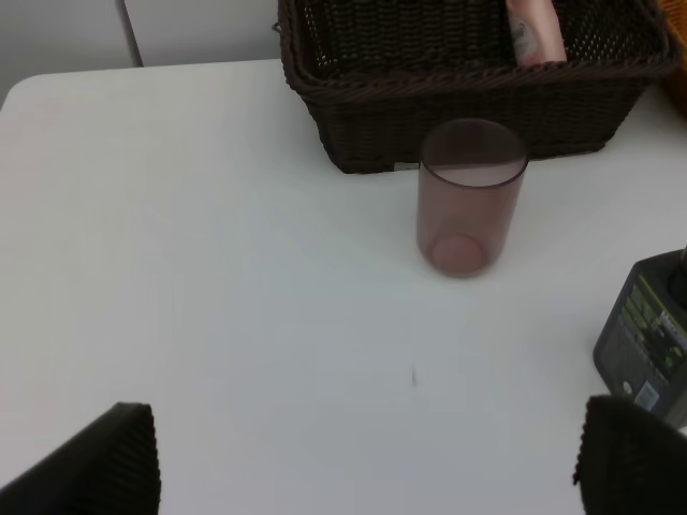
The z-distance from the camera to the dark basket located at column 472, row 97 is 19.2 inches.
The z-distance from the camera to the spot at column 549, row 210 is 20.6 inches.
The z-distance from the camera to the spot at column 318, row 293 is 18.8 inches.
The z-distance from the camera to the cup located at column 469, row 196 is 15.7 inches.
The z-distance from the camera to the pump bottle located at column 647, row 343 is 14.3 inches.
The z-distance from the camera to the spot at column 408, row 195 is 21.3 inches.
